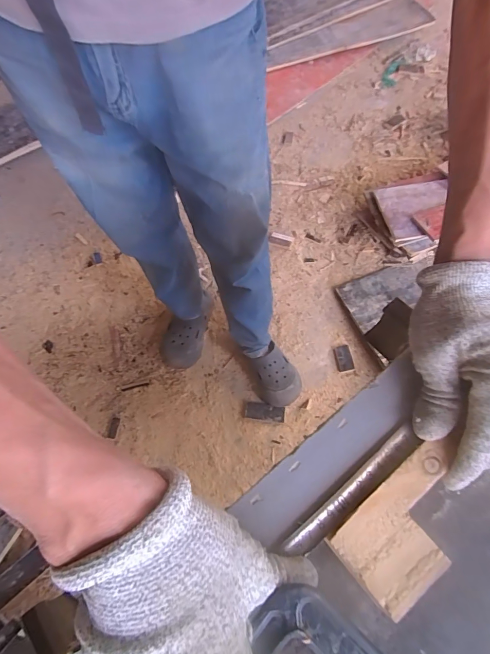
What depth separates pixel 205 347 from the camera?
1.216 m

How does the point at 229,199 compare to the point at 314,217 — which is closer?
the point at 229,199

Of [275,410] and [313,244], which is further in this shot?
[313,244]

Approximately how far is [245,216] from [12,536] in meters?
0.936

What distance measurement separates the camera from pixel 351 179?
1538 mm

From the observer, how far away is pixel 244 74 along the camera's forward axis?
1.599 feet

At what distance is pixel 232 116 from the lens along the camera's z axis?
505mm

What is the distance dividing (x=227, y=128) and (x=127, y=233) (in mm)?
327

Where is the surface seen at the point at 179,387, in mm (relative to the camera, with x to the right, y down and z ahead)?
(-203, 190, 1150)

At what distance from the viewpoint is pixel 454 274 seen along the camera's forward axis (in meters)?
0.266

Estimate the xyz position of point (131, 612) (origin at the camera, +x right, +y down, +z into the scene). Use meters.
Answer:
(-0.050, 0.127, 0.163)

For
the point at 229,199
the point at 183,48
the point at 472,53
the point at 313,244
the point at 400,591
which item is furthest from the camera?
the point at 313,244

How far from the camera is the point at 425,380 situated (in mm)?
274

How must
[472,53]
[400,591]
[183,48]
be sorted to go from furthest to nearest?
[183,48] → [472,53] → [400,591]

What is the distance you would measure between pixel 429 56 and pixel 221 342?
199.0 centimetres

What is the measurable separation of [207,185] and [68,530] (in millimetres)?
541

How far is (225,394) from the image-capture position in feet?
3.757

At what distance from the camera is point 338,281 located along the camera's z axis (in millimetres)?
1323

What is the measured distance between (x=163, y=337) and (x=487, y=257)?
1041mm

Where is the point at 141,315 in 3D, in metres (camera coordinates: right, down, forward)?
(-0.353, -0.038, 1.273)

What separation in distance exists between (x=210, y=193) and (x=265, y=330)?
0.504 m

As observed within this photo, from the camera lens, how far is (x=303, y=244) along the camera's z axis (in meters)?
1.388

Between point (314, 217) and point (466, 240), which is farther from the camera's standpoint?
point (314, 217)
